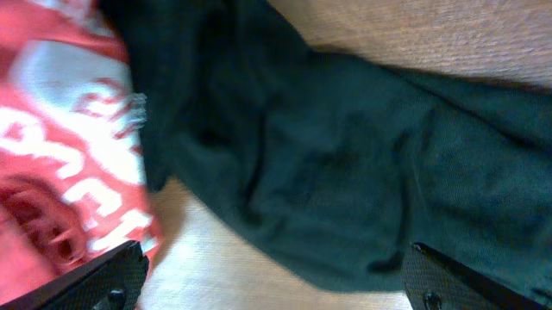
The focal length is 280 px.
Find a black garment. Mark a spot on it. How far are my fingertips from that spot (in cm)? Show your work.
Where the fingertips would meet: at (272, 256), depth: about 9.5 cm
Black garment: at (351, 158), depth: about 17.5 cm
Ahead = object depth - fingertip depth = 17.5 - 9.5 = 8.0 cm
Right of the fingertips: about 4.9 cm
Down from the fingertips: about -3.2 cm
Distance = sqrt(ahead^2 + right^2 + down^2) = sqrt(8.0^2 + 4.9^2 + (-3.2)^2) = 9.9 cm
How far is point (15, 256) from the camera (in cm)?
19.2
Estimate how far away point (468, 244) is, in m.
0.166
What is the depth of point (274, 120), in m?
0.179
